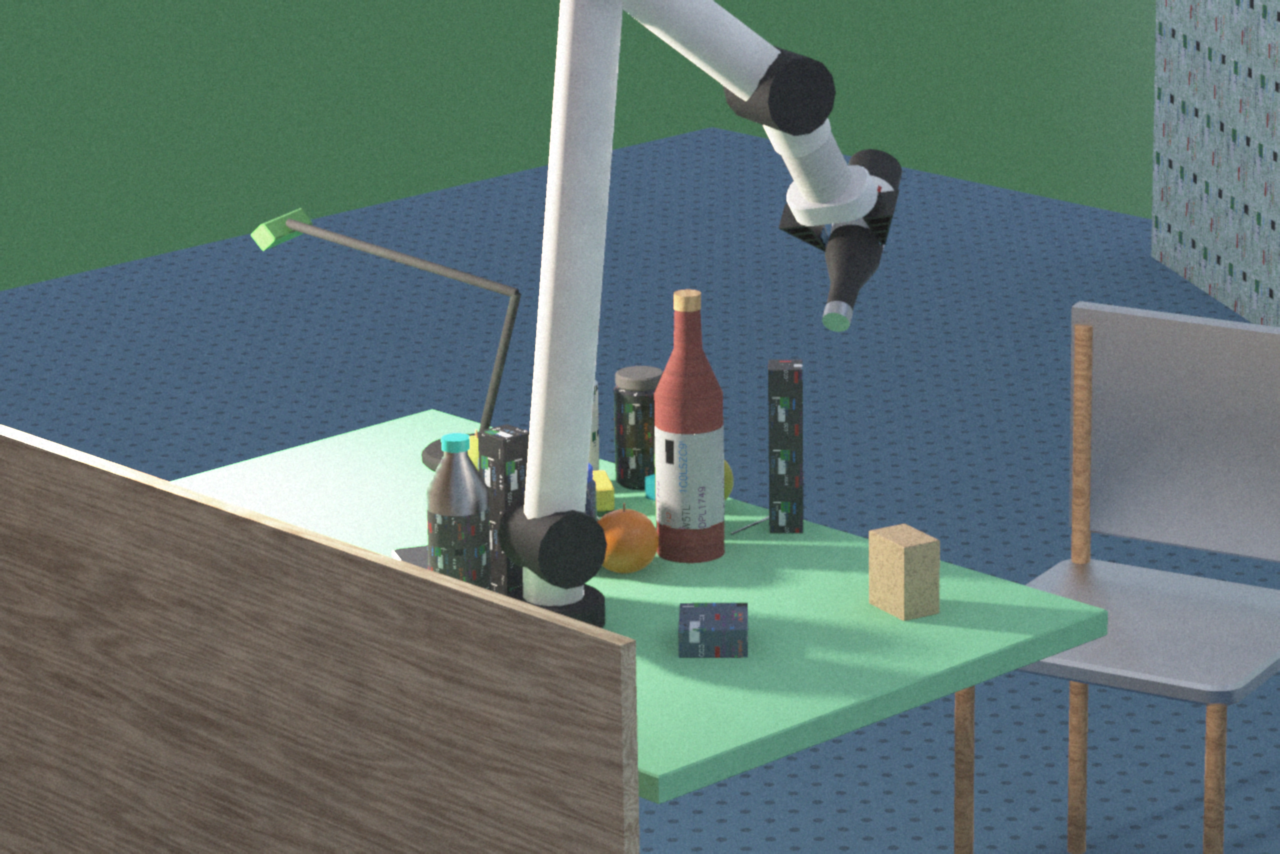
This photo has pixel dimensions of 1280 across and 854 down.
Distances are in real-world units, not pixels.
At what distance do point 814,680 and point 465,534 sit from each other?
1.413 feet

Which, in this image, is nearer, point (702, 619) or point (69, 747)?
point (702, 619)

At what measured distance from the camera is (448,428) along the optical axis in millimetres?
5119

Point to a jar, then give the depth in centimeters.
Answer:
[635,425], 483.7 centimeters

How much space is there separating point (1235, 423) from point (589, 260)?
1860mm

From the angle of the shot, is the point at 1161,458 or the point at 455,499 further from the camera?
the point at 1161,458

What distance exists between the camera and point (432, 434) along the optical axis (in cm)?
509.6

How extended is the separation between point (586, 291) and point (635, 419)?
1.839 ft

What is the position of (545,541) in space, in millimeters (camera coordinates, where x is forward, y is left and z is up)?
(4326, 99, -120)

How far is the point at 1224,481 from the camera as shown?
593.6 centimetres

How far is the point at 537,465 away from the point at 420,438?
758mm

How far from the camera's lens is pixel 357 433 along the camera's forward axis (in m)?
5.11

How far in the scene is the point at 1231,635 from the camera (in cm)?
577.3

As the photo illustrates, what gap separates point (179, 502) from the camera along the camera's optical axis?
4381mm

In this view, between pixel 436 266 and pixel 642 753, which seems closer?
pixel 642 753

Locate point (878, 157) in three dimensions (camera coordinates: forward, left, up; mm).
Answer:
(4526, -261, 295)

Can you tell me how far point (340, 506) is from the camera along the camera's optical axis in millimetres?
4826

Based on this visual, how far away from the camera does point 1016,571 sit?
747.0cm
